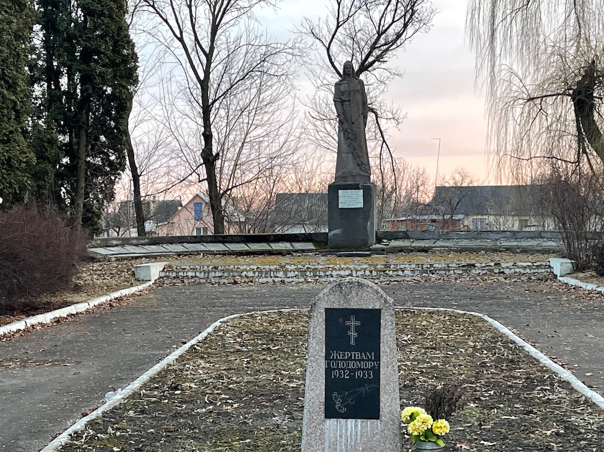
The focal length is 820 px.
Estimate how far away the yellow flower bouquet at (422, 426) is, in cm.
503.1
